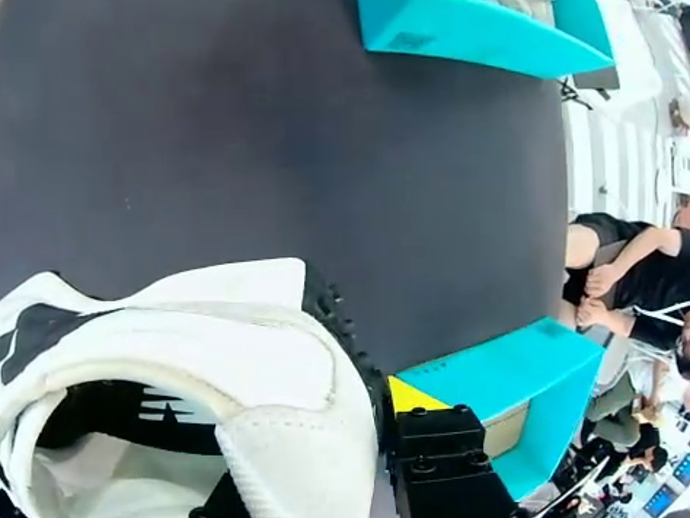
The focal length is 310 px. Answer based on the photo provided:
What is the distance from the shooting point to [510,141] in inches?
13.98

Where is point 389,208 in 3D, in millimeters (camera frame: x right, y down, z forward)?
(50, -57, 340)

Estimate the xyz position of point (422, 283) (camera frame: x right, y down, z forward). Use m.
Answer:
(0.097, 0.030, 0.373)

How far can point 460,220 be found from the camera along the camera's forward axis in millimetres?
365

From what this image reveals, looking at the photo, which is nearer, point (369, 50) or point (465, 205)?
point (369, 50)

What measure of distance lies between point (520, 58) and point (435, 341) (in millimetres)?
399

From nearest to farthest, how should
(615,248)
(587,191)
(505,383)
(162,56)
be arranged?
(162,56), (505,383), (615,248), (587,191)

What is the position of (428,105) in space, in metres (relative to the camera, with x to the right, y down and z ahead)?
(0.096, -0.181, 0.319)

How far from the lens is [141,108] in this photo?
247 millimetres

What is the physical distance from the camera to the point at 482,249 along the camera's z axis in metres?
0.383

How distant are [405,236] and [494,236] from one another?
5.37 inches

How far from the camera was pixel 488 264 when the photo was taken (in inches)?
15.41

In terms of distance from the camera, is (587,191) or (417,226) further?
(587,191)

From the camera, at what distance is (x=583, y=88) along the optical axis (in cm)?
83.1

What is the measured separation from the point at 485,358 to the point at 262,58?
18.55 inches

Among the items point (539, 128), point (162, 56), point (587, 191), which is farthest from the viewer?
point (587, 191)

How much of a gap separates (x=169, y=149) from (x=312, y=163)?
156 millimetres

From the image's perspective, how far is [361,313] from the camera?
14.31 inches

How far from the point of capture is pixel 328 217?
327 millimetres

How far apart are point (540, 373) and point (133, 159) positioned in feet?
1.815

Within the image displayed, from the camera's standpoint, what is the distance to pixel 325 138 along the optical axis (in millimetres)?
305

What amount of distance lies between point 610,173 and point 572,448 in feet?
6.928

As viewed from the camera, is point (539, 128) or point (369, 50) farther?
point (539, 128)
